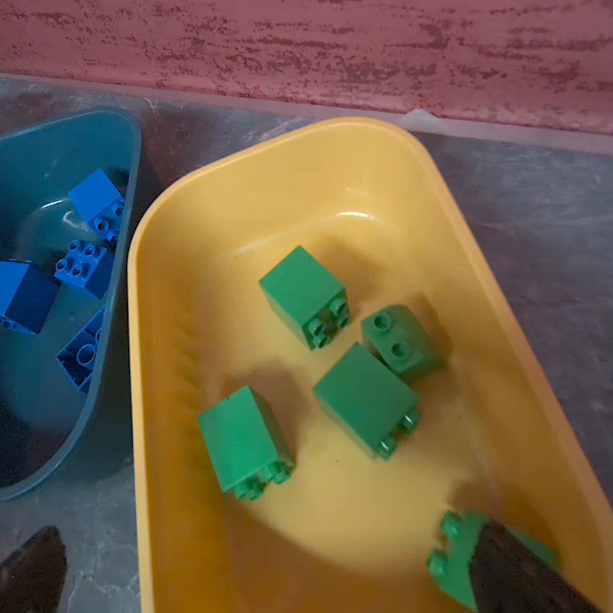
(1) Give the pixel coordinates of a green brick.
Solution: 454,558
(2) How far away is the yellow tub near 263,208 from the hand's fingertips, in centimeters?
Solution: 20.6 centimeters
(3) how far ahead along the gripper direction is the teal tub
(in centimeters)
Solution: 27.5 centimeters
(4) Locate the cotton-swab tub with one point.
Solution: I can't answer that: there isn't a cotton-swab tub in the photo.
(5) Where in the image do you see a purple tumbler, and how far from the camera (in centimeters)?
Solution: I can't spot any purple tumbler.
